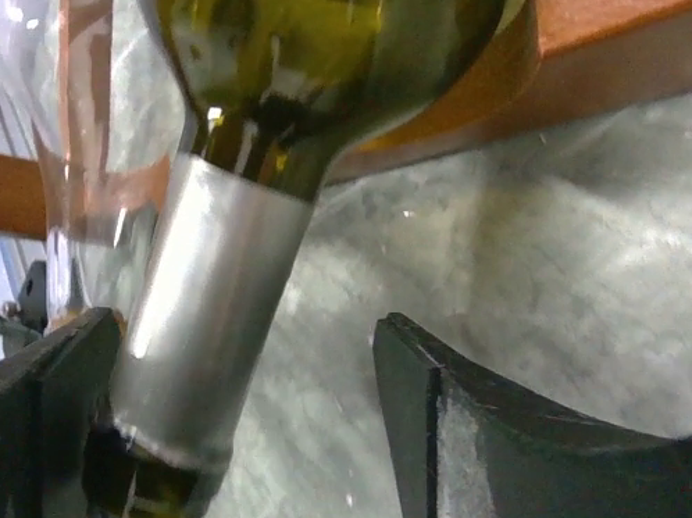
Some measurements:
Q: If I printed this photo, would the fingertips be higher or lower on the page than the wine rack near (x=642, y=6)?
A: Lower
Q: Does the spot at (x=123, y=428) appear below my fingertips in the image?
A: Yes
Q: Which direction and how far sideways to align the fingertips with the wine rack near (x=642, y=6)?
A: Right 2.4 inches
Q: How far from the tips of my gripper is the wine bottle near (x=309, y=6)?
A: 3.1 inches
